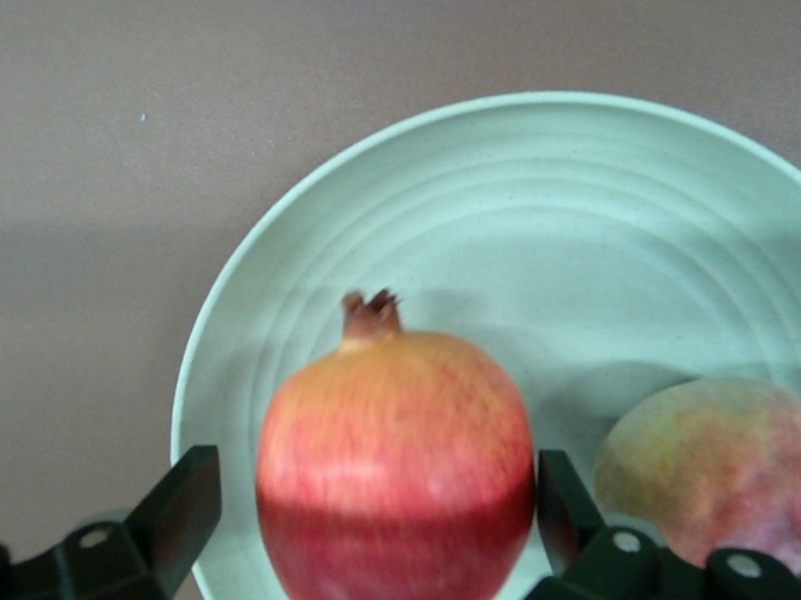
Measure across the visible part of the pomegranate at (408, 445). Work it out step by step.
Physical size ≈ 6.6 cm
Opposite edges: (259, 445), (531, 445)
Size in pixels = 531 - 259 = 272 px
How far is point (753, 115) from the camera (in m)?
0.171
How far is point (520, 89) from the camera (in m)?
0.176
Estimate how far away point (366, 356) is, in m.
0.133
